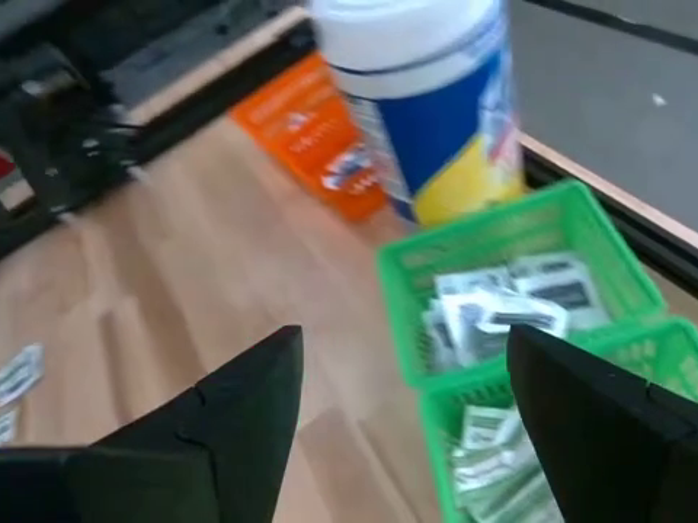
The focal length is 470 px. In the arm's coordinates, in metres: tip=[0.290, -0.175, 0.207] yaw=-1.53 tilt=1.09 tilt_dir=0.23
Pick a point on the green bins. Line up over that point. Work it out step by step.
Green bins: pixel (506, 307)
Spot straight below the gripper: (507, 509)
Offset right in the picture ≈ 0.021 m
Offset up in the picture ≈ 0.119 m
Picture right, in the arm's axes = (cos(yaw), sin(yaw)) = (cos(-1.53), sin(-1.53)) = (0.041, -0.999)
Picture up, in the arm's axes = (-sin(yaw), cos(yaw)) = (0.999, 0.041)
Move = offset right · picture right + offset up · picture up = 0.021 · (0.041, -0.999) + 0.119 · (0.999, 0.041) = (0.120, -0.016) m
New position = tip + move = (0.290, -0.175) + (0.120, -0.016) = (0.410, -0.191) m
Length of the move = √(0.120² + (-0.016)²) = 0.121 m
Lined up already (within 0.02 m)? 0.121 ≥ 0.02, so no
